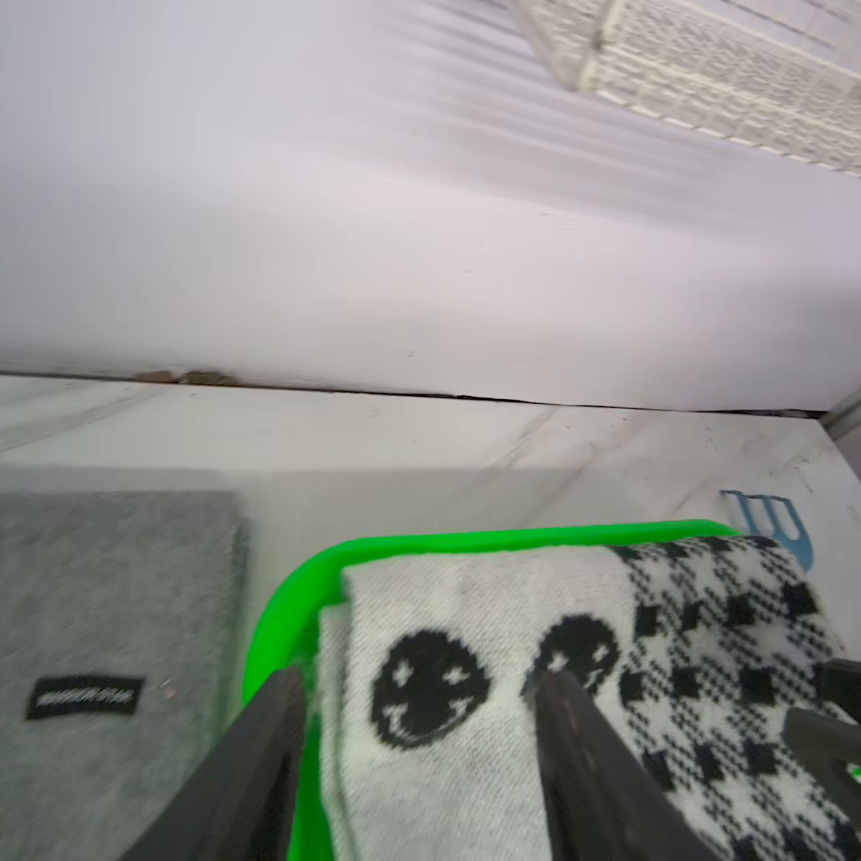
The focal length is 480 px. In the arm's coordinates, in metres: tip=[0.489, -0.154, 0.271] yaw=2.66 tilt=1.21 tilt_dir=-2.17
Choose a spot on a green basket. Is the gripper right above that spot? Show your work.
Green basket: pixel (288, 629)
Where the gripper would land: (323, 800)
Gap right in the picture ≈ -0.030 m
Gap up in the picture ≈ 0.066 m
Picture right, in the arm's axes = (cos(yaw), sin(yaw)) = (cos(2.66), sin(2.66)) = (-0.886, 0.463)
Picture up, in the arm's axes = (-sin(yaw), cos(yaw)) = (-0.463, -0.886)
Move = gap right × picture right + gap up × picture up = -0.030 × (-0.886, 0.463) + 0.066 × (-0.463, -0.886) = (-0.004, -0.072) m
Goal = tip + move = (0.489, -0.154) + (-0.004, -0.072) = (0.485, -0.226) m
Length of the move = √((-0.004)² + (-0.072)²) = 0.072 m
Lined up (within 0.02 m)? 0.072 ≥ 0.02, so no
